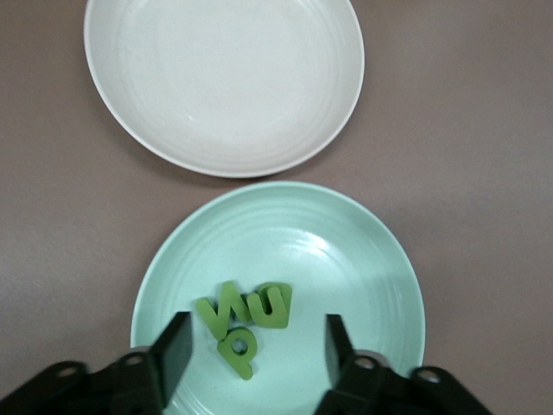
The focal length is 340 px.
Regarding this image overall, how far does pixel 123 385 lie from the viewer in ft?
0.317

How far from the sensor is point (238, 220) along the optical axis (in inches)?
9.31

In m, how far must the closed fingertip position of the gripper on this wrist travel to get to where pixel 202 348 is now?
0.084

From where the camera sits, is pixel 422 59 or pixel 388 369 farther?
pixel 422 59

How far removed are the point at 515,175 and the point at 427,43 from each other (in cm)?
14.3

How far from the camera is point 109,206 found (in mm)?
234

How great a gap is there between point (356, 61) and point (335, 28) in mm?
36

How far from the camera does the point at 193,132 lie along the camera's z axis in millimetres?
245

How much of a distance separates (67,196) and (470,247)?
315mm

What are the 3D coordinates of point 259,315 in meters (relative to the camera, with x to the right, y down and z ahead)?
(-0.013, 0.070, 0.227)

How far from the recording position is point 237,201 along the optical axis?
0.228 m

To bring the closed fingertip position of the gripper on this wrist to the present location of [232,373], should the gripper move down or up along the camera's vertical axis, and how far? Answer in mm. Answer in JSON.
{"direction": "down", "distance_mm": 50}

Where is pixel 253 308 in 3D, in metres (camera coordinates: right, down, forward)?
(-0.017, 0.065, 0.226)

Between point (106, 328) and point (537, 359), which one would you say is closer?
point (106, 328)

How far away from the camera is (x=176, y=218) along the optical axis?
241 mm

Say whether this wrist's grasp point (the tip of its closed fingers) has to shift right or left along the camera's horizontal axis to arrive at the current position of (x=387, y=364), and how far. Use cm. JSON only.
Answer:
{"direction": "right", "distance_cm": 4.7}

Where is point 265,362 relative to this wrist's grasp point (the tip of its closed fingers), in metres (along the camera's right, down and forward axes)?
(0.001, 0.045, 0.072)

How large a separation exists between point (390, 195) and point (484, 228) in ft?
0.300

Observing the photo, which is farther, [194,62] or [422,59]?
[422,59]

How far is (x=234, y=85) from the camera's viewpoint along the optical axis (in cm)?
25.8

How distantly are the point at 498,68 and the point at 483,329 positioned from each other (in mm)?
237

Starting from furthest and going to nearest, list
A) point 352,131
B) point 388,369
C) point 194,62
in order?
1. point 352,131
2. point 194,62
3. point 388,369

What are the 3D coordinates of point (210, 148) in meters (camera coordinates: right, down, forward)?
(-0.050, -0.046, 0.243)

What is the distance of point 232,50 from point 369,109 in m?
0.120

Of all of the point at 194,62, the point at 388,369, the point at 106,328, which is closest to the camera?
the point at 388,369

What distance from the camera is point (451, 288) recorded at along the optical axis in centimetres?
27.4

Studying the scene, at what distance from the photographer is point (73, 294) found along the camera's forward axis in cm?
22.3
